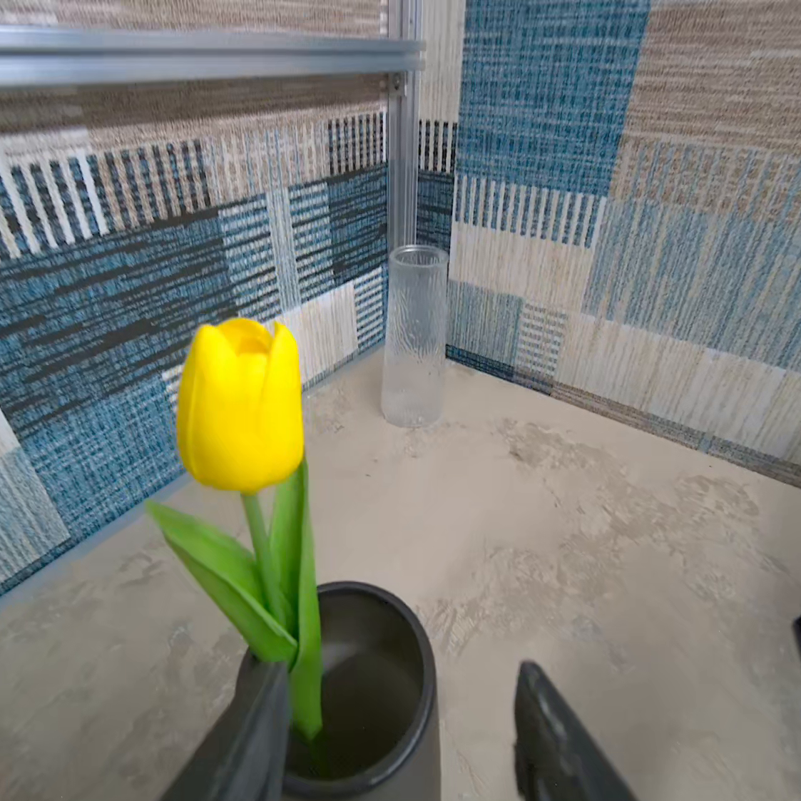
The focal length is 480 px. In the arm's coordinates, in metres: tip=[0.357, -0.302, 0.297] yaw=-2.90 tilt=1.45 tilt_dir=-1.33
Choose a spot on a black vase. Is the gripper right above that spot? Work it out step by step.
Black vase: at (363, 782)
Going straight down, the gripper lands: below the picture
Gap right in the picture ~ -0.010 m
Gap up in the picture ~ 0.011 m
Picture right, in the arm's axes = (cos(yaw), sin(yaw)) = (cos(-2.90), sin(-2.90)) = (-0.971, -0.239)
Picture up, in the arm's axes = (-sin(yaw), cos(yaw)) = (0.239, -0.971)
Move = gap right * picture right + gap up * picture up = -0.010 * (-0.971, -0.239) + 0.011 * (0.239, -0.971) = (0.012, -0.008) m
New position = tip + move = (0.357, -0.302) + (0.012, -0.008) = (0.369, -0.310) m
Length of the move = sqrt(0.012**2 + (-0.008)**2) = 0.014 m
Lined up (within 0.02 m)? 0.014 < 0.02, so yes
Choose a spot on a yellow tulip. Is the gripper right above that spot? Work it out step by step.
Yellow tulip: at (240, 414)
Going straight down, the gripper lands: below the picture
Gap right in the picture ~ -0.040 m
Gap up in the picture ~ 0.056 m
Picture right, in the arm's axes = (cos(yaw), sin(yaw)) = (cos(-2.90), sin(-2.90)) = (-0.971, -0.239)
Picture up, in the arm's axes = (-sin(yaw), cos(yaw)) = (0.239, -0.971)
Move = gap right * picture right + gap up * picture up = -0.040 * (-0.971, -0.239) + 0.056 * (0.239, -0.971) = (0.052, -0.045) m
New position = tip + move = (0.357, -0.302) + (0.052, -0.045) = (0.409, -0.347) m
Length of the move = sqrt(0.052**2 + (-0.045)**2) = 0.069 m
Lined up (within 0.02 m)? 0.069 >= 0.02, so no
